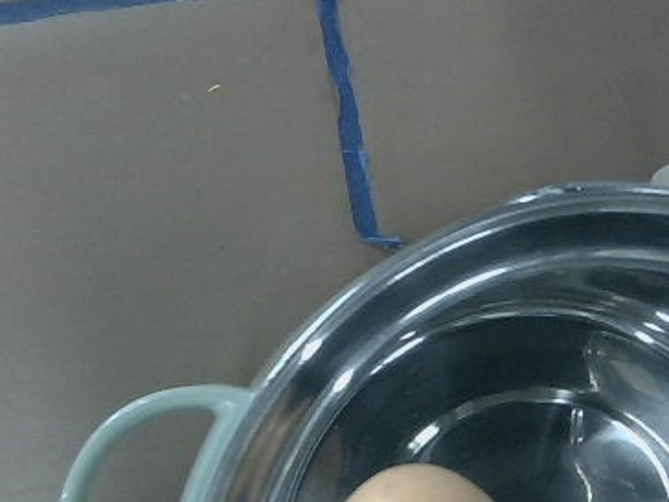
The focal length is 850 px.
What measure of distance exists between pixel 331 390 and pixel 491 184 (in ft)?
0.561

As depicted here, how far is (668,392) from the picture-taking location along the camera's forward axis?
0.988 ft

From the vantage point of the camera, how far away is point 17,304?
347 millimetres

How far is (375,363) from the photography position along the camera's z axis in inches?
9.32

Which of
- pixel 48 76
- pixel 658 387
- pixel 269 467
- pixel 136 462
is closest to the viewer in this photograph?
pixel 269 467

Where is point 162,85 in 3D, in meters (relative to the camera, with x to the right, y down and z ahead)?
(-0.072, -0.069, 0.367)

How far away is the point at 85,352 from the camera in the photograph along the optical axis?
345mm

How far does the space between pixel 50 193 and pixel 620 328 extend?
23.0cm

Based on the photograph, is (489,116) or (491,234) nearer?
(491,234)

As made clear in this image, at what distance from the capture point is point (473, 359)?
0.992ft

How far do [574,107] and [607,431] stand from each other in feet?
0.477

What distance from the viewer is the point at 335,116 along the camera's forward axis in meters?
0.370

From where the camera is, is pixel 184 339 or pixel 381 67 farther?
pixel 381 67

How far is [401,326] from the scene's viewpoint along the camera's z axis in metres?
0.236

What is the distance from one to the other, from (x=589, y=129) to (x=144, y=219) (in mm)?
196

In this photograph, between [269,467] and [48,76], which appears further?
[48,76]

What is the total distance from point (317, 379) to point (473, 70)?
0.201 m

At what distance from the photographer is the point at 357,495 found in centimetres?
16.7

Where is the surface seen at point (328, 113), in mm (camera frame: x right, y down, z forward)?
(-3, -59, 370)

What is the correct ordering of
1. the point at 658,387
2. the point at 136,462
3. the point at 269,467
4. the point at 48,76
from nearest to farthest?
1. the point at 269,467
2. the point at 658,387
3. the point at 136,462
4. the point at 48,76

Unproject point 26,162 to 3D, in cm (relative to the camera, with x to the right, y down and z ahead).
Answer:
(-12.6, -3.6, 35.7)

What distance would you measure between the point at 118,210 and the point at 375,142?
0.112 m

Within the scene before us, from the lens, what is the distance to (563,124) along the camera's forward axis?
1.237 ft
